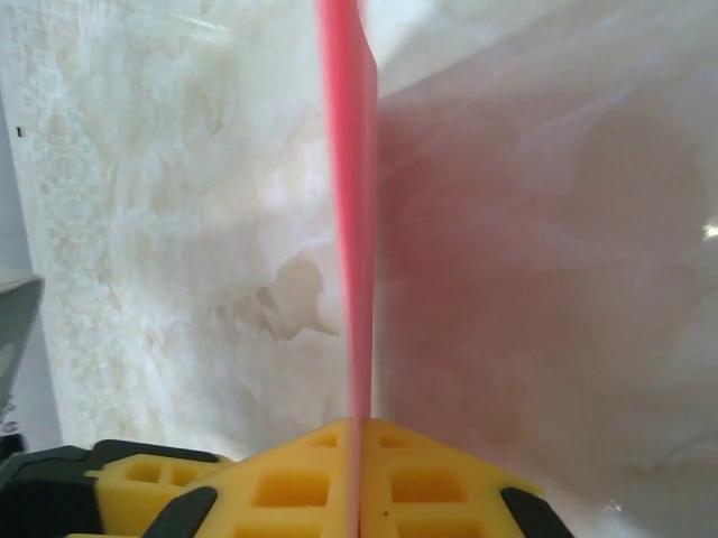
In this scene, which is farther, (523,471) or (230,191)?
(230,191)

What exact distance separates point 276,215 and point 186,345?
10.5cm

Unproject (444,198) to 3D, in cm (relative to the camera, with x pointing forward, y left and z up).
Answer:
(10.4, -2.0, 1.8)

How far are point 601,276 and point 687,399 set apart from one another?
0.98 inches

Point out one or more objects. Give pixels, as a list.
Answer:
- paper (350, 168)

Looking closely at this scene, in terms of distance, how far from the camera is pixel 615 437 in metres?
0.08

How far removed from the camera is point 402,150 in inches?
4.37

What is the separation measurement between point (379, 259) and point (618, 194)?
0.06 metres

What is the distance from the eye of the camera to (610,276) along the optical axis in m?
0.08

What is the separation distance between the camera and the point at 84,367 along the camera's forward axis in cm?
38.4

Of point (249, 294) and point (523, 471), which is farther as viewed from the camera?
point (249, 294)

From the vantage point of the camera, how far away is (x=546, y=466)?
0.09 metres

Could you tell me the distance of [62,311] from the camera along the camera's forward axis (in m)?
0.42

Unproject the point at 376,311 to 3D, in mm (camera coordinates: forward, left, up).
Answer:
(124, -5, -10)

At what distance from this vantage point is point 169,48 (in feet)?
0.63

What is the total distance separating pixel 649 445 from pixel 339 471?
0.06 metres

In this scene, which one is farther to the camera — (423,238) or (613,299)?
(423,238)

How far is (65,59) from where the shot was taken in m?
0.31
